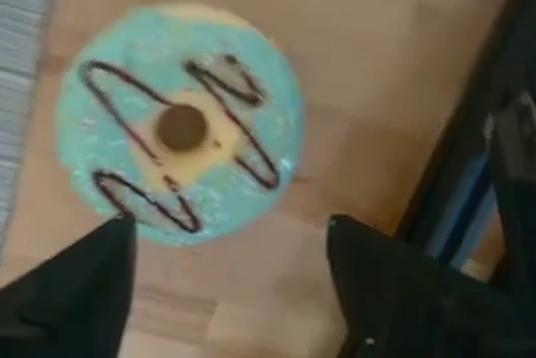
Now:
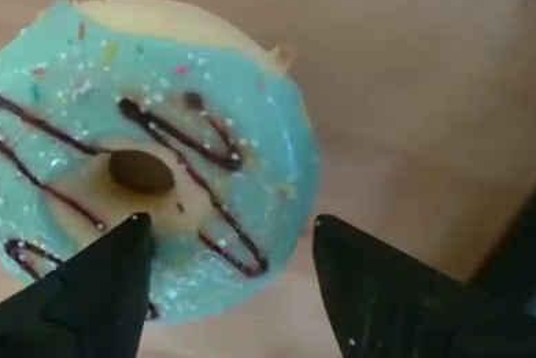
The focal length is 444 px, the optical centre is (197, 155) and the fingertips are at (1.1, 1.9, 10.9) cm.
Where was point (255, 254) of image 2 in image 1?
[272, 168]
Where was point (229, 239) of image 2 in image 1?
[254, 159]
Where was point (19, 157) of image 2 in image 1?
[112, 103]
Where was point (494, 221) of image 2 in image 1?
[414, 164]
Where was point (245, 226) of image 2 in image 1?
[264, 148]
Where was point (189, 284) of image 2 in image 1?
[225, 199]
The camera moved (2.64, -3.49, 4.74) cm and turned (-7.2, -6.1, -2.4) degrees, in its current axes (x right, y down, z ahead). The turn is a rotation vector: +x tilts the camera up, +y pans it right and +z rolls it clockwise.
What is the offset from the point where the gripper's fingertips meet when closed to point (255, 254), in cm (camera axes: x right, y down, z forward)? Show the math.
In image 1: (272, 168)
Lens distortion: small
Corrected for the turn = (272, 168) rotated by (7.2, 6.1, 2.4) degrees = (323, 116)
Disparity in y = 116 − 254 = -138 px
Pixels from centre = 116 − 155 = -39 px
Depth = (focal length × move down − pixels from centre × move ahead) / disparity = (444 × (-3.49) − (-39) × 4.74) / (-138) = (-1549.56 − (-184.86)) / (-138) = -1364.7 / (-138) = 9.9 cm
Right of the camera = (x − centre x) × depth / focal length = (255 − 197) × 9.9 / 444 = 1.3 cm
Down from the camera = (y − centre y) × depth / focal length = (254 − 155) × 9.9 / 444 = 2.2 cm
Offset = (right, down, depth) − fingertips = (1.3, 2.2, 9.9) − (1.1, 1.9, 10.9) = (0.2, 0.3, -1.0) cm
Is that point where the fingertips would close? yes
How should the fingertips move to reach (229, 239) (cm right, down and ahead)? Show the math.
In image 1: (254, 159)
Lens distortion: small
Corrected for the turn = (254, 159) rotated by (7.2, 6.1, 2.4) degrees = (304, 106)
Disparity in y = 106 − 239 = -133 px
Pixels from centre = 106 − 155 = -49 px
Depth = (focal length × move down − pixels from centre × move ahead) / disparity = (444 × (-3.49) − (-49) × 4.74) / (-133) = (-1549.56 − (-232.26)) / (-133) = -1317.3 / (-133) = 9.9 cm
Right of the camera = (x − centre x) × depth / focal length = (229 − 197) × 9.9 / 444 = 0.7 cm
Down from the camera = (y − centre y) × depth / focal length = (239 − 155) × 9.9 / 444 = 1.9 cm
Offset = (right, down, depth) − fingertips = (0.7, 1.9, 9.9) − (1.1, 1.9, 10.9) = (-0.4, 0.0, -1.0) cm
Is that point where the fingertips would close? yes
